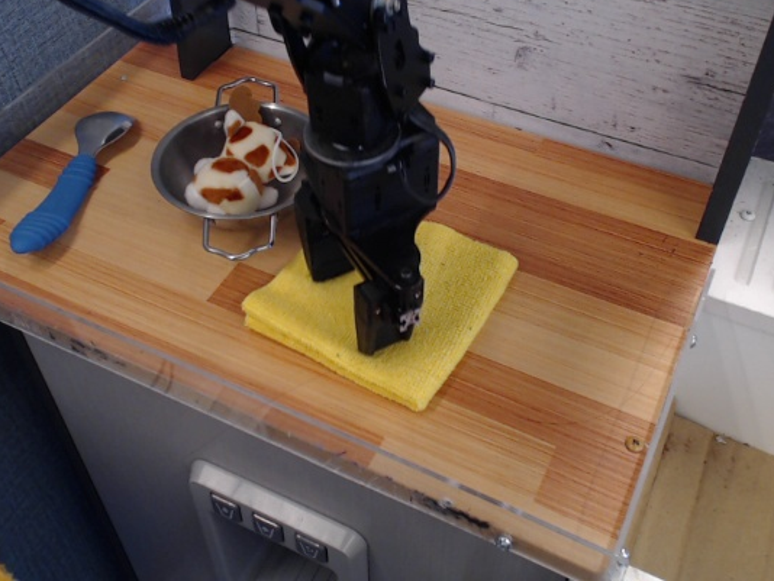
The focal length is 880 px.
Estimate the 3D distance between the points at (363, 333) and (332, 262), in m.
0.058
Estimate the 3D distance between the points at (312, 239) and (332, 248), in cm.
1.5
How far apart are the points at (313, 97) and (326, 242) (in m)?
0.109
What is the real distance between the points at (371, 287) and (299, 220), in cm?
7.0
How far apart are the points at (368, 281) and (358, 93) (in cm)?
8.8
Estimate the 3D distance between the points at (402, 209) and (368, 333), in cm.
5.8
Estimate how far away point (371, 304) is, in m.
0.376
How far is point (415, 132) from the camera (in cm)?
36.2
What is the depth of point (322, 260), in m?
0.443
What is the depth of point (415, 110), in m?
0.373
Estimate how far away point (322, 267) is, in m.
0.446
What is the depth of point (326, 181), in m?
0.378
